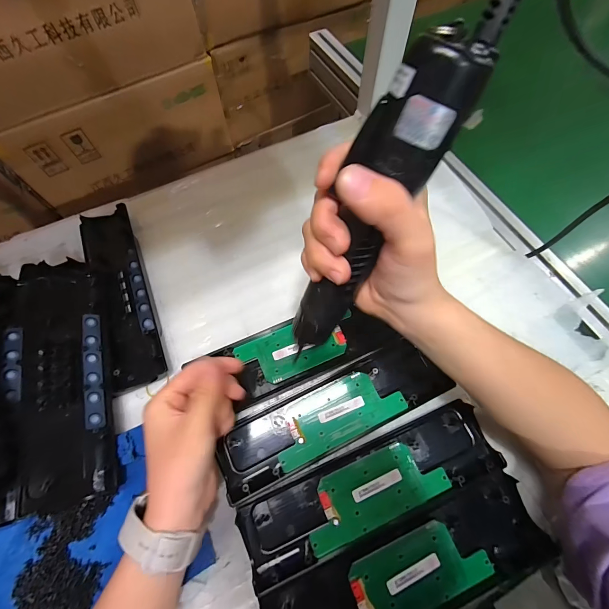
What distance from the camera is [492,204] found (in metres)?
0.44

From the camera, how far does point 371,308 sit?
0.22 metres

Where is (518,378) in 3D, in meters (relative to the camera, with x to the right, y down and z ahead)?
(0.156, 0.054, 0.228)

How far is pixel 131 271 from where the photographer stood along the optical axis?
15.59 inches

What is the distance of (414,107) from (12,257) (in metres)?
0.51

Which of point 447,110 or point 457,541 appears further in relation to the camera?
point 457,541

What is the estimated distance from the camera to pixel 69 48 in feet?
2.09

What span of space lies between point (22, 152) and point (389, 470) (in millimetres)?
990

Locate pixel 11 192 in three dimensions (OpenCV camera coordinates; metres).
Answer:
(-0.896, -0.343, 0.959)

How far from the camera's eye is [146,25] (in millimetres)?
671

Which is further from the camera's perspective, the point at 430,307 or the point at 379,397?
the point at 379,397

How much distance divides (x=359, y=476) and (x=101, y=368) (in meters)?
0.29

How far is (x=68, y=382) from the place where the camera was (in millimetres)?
313

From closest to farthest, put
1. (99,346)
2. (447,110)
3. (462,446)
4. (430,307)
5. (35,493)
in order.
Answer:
1. (447,110)
2. (430,307)
3. (35,493)
4. (462,446)
5. (99,346)

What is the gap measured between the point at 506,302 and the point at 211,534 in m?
0.40

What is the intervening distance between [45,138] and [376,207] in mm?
932

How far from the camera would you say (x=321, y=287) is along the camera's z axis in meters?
0.21

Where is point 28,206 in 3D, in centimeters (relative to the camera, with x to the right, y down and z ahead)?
(-90.5, -32.0, 102.8)

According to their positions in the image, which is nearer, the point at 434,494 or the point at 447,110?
the point at 447,110

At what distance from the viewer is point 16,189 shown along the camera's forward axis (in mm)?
955

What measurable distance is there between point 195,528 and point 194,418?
0.08 metres

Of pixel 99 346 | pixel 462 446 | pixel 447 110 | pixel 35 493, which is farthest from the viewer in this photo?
pixel 99 346

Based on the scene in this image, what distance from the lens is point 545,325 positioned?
368 mm
